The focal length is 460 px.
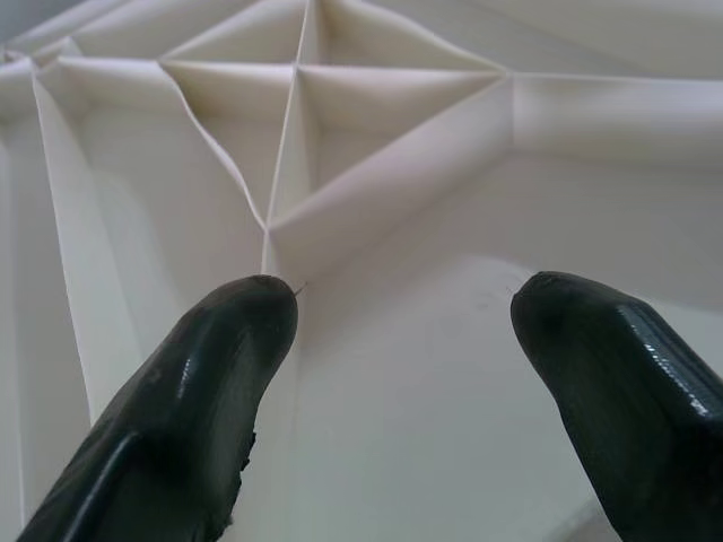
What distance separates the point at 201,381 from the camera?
0.061 meters

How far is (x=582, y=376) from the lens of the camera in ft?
0.242

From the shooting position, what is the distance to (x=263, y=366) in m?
0.085

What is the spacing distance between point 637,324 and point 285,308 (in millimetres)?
63

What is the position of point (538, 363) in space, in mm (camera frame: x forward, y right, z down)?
(93, 36, 20)

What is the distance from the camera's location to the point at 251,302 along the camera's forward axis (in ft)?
0.271

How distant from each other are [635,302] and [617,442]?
22 millimetres

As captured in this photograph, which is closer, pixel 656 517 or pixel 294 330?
pixel 656 517

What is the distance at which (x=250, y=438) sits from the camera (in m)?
0.080

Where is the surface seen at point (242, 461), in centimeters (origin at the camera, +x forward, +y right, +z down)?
(7.6, -2.0, 3.3)

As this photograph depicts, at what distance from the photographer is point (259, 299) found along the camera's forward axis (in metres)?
0.085

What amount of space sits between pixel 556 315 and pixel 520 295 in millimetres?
17

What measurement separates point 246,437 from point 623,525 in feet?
0.200

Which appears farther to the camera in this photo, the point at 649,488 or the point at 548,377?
the point at 548,377

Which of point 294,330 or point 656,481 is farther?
point 294,330

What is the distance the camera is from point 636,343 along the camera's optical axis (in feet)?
0.211

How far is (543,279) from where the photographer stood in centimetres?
9.5

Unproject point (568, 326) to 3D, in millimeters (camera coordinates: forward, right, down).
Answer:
(79, 36, 10)

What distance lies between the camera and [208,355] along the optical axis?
64 mm
